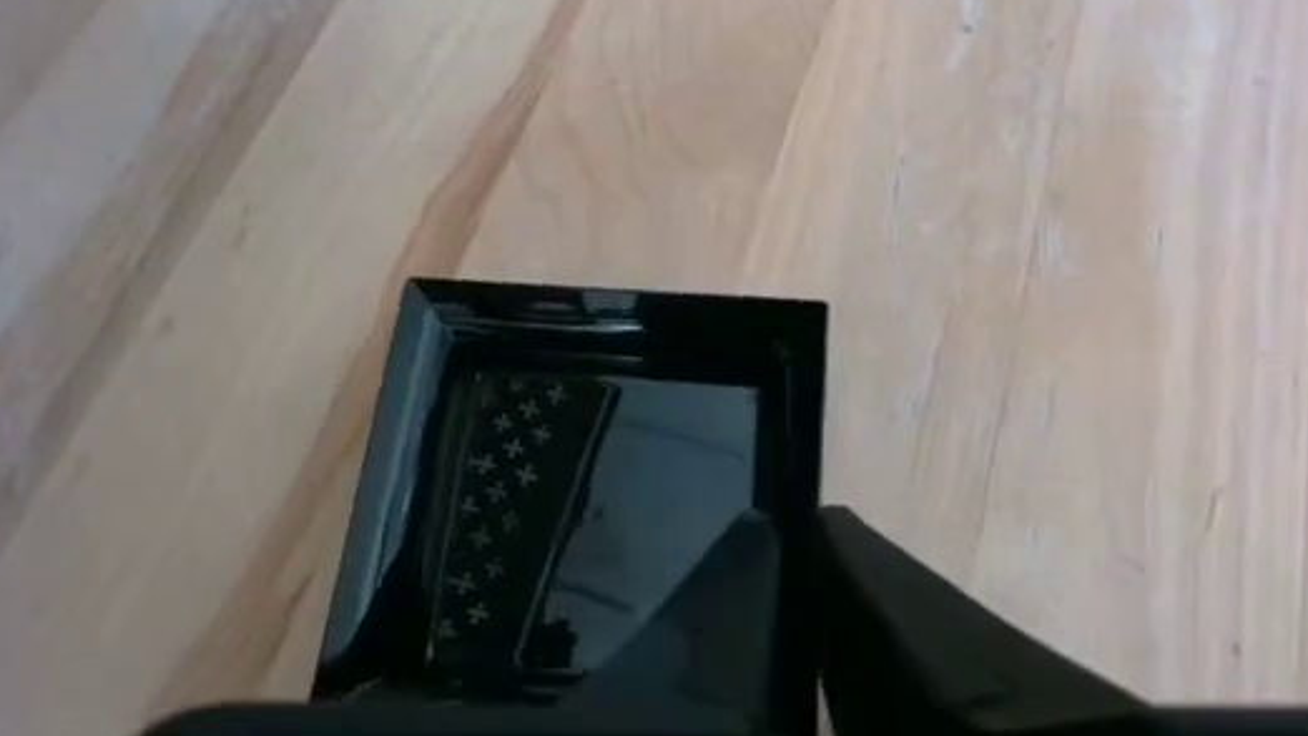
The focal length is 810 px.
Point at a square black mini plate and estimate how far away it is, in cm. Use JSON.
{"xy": [598, 413], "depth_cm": 12.7}
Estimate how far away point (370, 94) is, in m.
0.157
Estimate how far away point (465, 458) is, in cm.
12.5
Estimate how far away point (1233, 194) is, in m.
0.146
